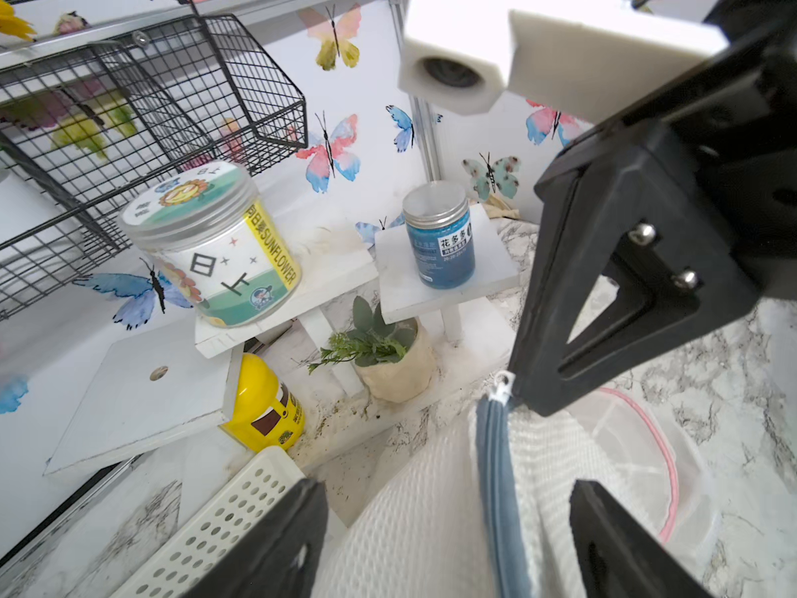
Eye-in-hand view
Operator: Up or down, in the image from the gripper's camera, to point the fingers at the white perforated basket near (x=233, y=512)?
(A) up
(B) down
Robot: B
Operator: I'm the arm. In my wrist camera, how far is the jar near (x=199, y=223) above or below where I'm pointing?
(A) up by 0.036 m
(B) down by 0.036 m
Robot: A
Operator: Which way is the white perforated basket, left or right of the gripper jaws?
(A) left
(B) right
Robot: A
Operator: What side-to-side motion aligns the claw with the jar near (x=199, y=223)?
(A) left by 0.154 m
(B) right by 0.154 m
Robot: A
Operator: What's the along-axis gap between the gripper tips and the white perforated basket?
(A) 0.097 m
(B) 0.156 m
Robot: B
